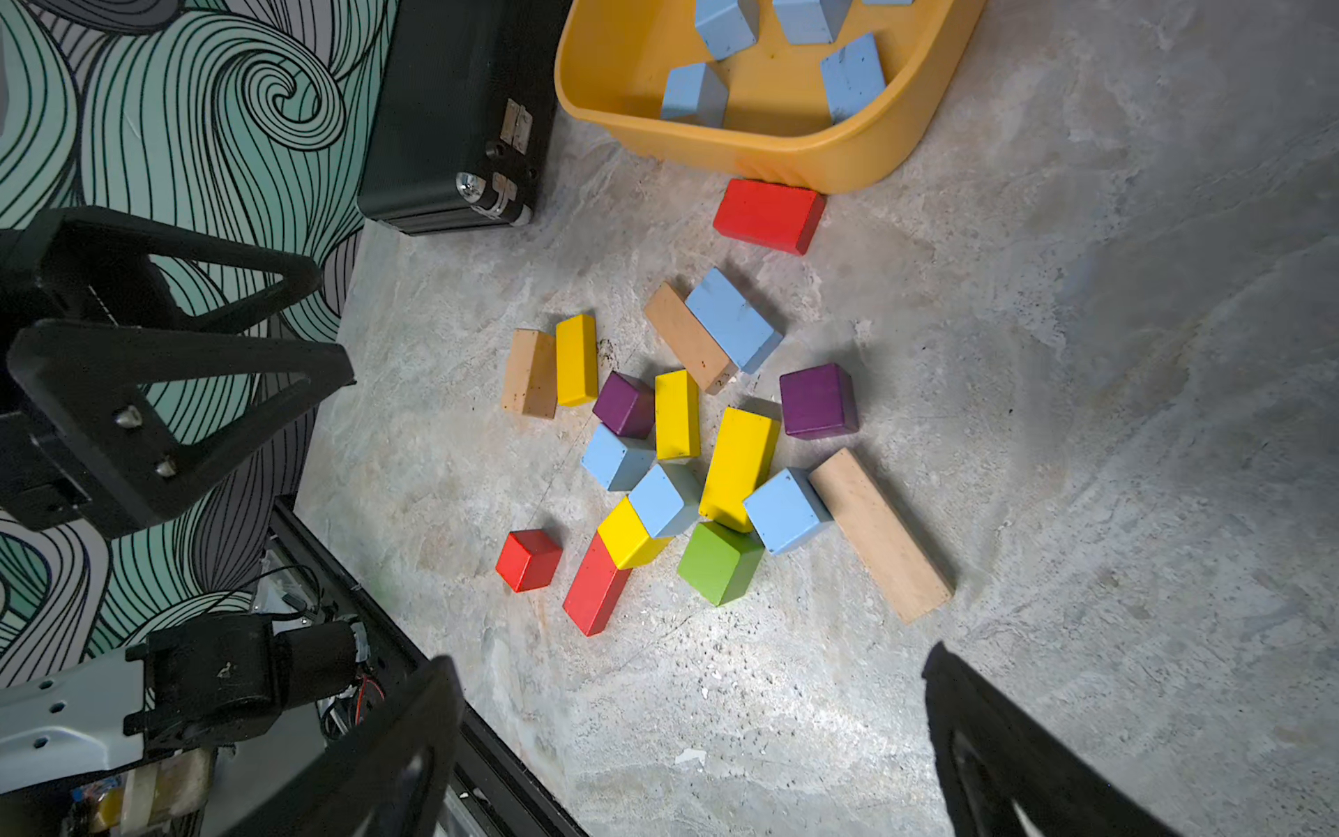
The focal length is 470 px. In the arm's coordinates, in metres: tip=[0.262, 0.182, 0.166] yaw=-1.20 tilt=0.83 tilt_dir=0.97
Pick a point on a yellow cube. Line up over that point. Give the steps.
Yellow cube: pixel (579, 373)
Going straight down, the gripper lands at: (859, 585)
Error right in the picture ≈ -0.182 m
Error up in the picture ≈ 0.122 m
Picture right, in the arm's axes = (cos(yaw), sin(yaw)) = (cos(-1.20), sin(-1.20)) = (0.362, -0.932)
Picture up, in the arm's axes = (-sin(yaw), cos(yaw)) = (0.932, 0.362)
Move = error right · picture right + error up · picture up = -0.182 · (0.362, -0.932) + 0.122 · (0.932, 0.362) = (0.048, 0.214) m
New position = tip + move = (0.262, 0.182) + (0.048, 0.214) = (0.310, 0.396) m
Distance to move = √(0.048² + 0.214²) = 0.219 m
Lined up before the move (within 0.02 m)? 0.219 ≥ 0.02, so no
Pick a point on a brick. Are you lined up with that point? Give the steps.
Brick: pixel (769, 213)
Going straight down, the gripper lands at: (859, 585)
Error right in the picture ≈ -0.034 m
Error up in the picture ≈ 0.189 m
Picture right, in the arm's axes = (cos(yaw), sin(yaw)) = (cos(-1.20), sin(-1.20)) = (0.362, -0.932)
Picture up, in the arm's axes = (-sin(yaw), cos(yaw)) = (0.932, 0.362)
Move = error right · picture right + error up · picture up = -0.034 · (0.362, -0.932) + 0.189 · (0.932, 0.362) = (0.164, 0.100) m
New position = tip + move = (0.262, 0.182) + (0.164, 0.100) = (0.426, 0.282) m
Distance to move = √(0.164² + 0.100²) = 0.192 m
Lined up (within 0.02 m)? 0.192 ≥ 0.02, so no
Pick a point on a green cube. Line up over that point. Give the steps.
Green cube: pixel (722, 556)
Going straight down, the gripper lands at: (859, 585)
Error right in the picture ≈ -0.060 m
Error up in the picture ≈ 0.011 m
Picture right, in the arm's axes = (cos(yaw), sin(yaw)) = (cos(-1.20), sin(-1.20)) = (0.362, -0.932)
Picture up, in the arm's axes = (-sin(yaw), cos(yaw)) = (0.932, 0.362)
Move = error right · picture right + error up · picture up = -0.060 · (0.362, -0.932) + 0.011 · (0.932, 0.362) = (-0.011, 0.060) m
New position = tip + move = (0.262, 0.182) + (-0.011, 0.060) = (0.251, 0.242) m
Distance to move = √((-0.011)² + 0.060²) = 0.061 m
Lined up before the move (within 0.02 m)? 0.061 ≥ 0.02, so no
